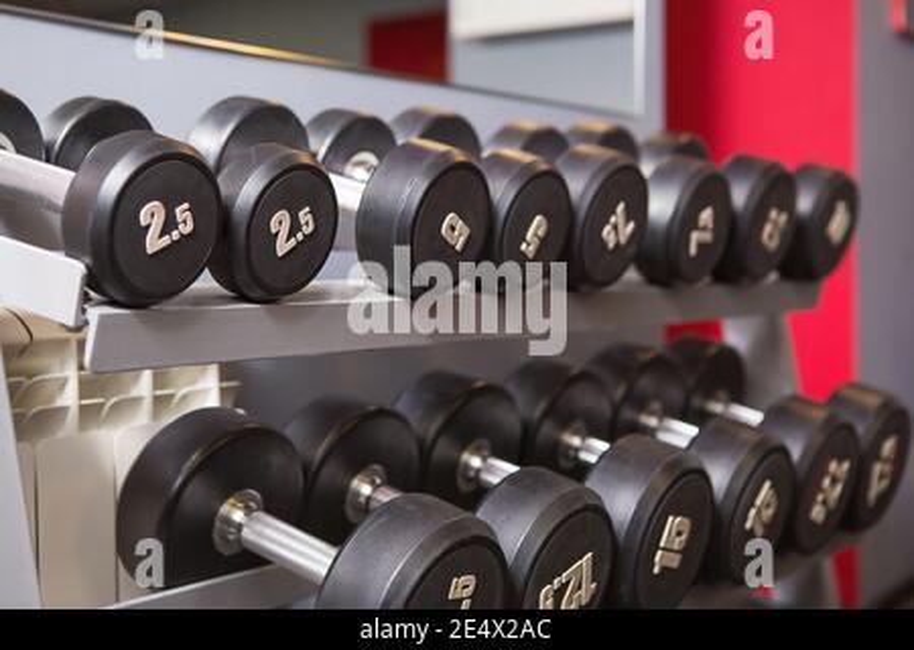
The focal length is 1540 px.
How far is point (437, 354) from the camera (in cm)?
140.4
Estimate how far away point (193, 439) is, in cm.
104.1
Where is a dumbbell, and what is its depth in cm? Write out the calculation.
Pixel: (258, 506)
Opposite edges: (128, 478), (502, 583)
Span in pixels = √((502 - 128)² + (583 - 478)²) = 388 px
Actual span ≈ 26.0 cm
Distance = focal length × actual span / span in pixels = 1540 × 26.0 / 388 = 103.2 cm
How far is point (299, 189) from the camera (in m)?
0.928
